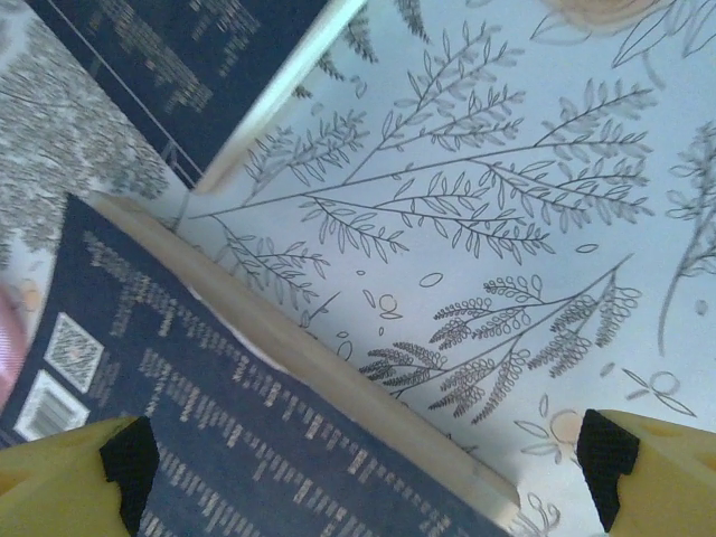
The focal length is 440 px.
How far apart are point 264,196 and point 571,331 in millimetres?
112

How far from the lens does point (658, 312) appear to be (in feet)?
0.407

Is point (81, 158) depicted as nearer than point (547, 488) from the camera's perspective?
No

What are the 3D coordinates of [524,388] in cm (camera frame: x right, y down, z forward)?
(5.1, 3.8, 13.6)

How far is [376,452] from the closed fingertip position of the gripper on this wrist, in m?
0.040

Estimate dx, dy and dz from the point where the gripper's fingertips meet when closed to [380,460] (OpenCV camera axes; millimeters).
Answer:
(5, 21, 35)

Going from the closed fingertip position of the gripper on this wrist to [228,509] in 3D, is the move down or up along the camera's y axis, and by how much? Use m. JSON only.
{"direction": "down", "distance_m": 0.052}

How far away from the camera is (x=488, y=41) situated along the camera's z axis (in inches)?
5.31

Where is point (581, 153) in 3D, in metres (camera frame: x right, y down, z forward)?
(0.065, -0.034, 0.129)

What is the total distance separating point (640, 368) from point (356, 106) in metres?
0.120

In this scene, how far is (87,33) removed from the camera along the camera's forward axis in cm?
16.9

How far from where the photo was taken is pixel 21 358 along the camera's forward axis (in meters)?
0.199

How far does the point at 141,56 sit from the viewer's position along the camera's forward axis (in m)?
0.160

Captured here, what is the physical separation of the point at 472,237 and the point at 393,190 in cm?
3.0

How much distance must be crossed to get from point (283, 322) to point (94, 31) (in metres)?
0.135

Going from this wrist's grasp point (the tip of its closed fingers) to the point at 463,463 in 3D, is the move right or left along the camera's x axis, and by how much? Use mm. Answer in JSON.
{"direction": "right", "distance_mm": 30}

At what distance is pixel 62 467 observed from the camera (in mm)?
69

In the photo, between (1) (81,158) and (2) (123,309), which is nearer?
(2) (123,309)

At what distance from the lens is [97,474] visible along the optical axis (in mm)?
75

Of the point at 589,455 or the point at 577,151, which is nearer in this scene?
the point at 589,455

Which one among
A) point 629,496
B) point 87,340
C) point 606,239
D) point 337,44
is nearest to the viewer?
point 629,496

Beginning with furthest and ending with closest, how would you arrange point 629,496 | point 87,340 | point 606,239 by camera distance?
point 87,340
point 606,239
point 629,496

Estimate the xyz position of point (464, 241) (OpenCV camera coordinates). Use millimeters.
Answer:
(33, -9, 139)

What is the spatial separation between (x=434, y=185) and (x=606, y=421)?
8.4 centimetres

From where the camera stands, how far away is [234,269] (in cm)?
16.5

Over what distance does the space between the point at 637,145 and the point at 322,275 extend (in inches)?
4.12

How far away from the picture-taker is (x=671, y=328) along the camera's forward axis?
123 millimetres
